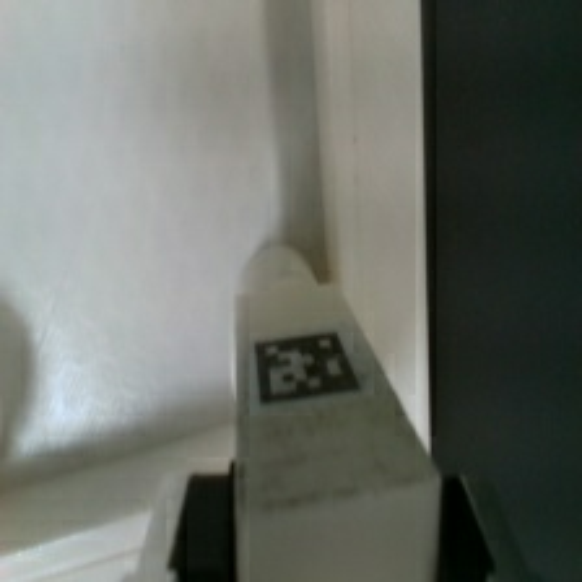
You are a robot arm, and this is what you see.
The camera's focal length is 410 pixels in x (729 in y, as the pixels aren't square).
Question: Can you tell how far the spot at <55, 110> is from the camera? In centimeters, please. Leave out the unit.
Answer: 13.1

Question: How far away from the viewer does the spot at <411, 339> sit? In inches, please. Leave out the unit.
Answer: 5.1

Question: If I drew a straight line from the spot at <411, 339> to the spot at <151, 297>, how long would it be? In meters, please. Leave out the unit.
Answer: 0.088

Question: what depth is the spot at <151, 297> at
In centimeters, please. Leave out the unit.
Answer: 14.3

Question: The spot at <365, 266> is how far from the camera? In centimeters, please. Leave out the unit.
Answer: 12.4

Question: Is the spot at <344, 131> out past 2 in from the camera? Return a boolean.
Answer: True

